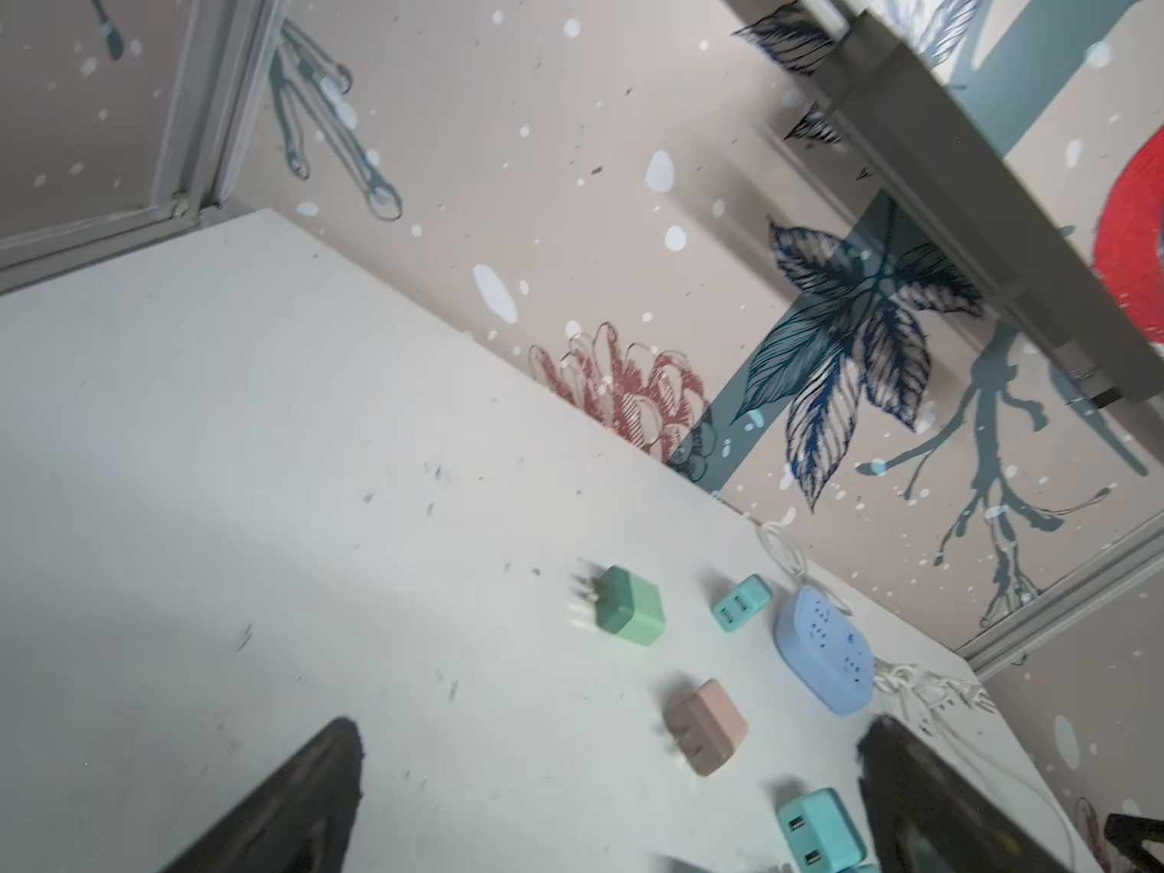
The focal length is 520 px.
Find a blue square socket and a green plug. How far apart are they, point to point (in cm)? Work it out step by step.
Blue square socket: at (751, 593), depth ≈ 46.1 cm
Green plug: at (629, 603), depth ≈ 36.7 cm
Difference in the image plane ≈ 11.5 cm
Depth difference = 46.1 - 36.7 = 9.4 cm
Total distance = √(difference in the image plane² + depth difference²) = √(11.5² + 9.4²) = 14.9 cm
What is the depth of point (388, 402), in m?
0.400
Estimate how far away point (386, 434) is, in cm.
37.3
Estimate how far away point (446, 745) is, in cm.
25.0
